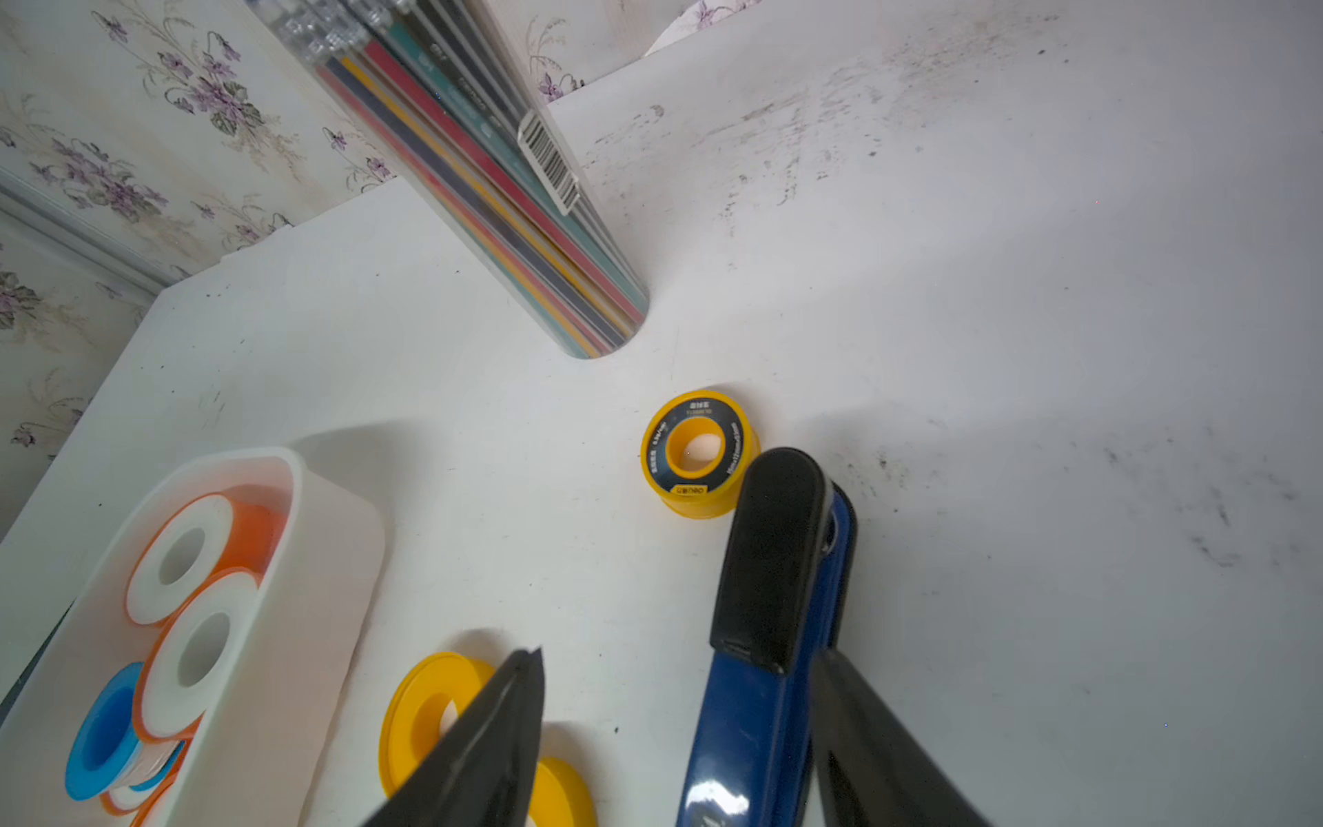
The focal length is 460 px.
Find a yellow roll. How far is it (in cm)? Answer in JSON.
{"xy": [700, 440], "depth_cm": 22.7}
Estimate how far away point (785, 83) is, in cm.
34.7
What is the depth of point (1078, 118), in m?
0.242
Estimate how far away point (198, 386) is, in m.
0.477
